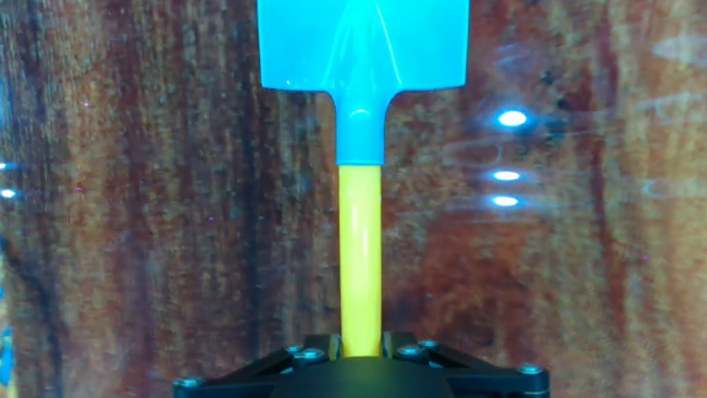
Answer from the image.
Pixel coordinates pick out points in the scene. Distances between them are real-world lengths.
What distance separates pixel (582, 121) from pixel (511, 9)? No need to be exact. Approximately 9 centimeters.
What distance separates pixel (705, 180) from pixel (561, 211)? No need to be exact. Approximately 10 centimeters.
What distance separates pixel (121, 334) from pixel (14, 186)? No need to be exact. Approximately 11 centimeters.
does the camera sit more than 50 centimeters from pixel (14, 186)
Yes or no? No.
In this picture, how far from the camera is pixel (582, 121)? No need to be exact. Approximately 37 centimeters.
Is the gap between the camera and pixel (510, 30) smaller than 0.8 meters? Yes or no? Yes.
